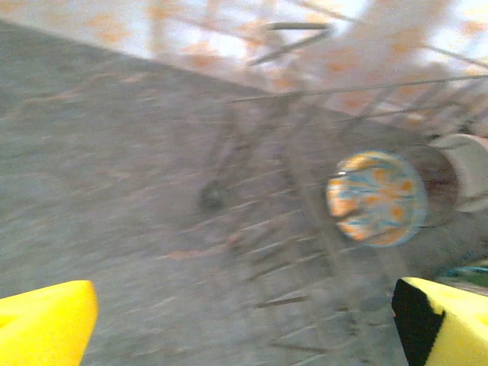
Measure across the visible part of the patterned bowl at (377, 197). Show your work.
Physical size ≈ 12.8 cm
Edges: (377, 151), (377, 245)
Apparent size = 245 − 151 = 94 px
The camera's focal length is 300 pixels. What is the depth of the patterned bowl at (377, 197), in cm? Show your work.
Depth = focal length × physical size ÷ apparent size = 300 × 12.8 ÷ 94 = 40.9 cm
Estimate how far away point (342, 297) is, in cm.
40.5
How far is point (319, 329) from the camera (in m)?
0.38
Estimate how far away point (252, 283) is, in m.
0.38
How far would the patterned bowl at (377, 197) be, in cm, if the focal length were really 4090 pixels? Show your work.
Depth = focal length × physical size ÷ apparent size = 4090 × 12.8 ÷ 94 = 556.9 cm
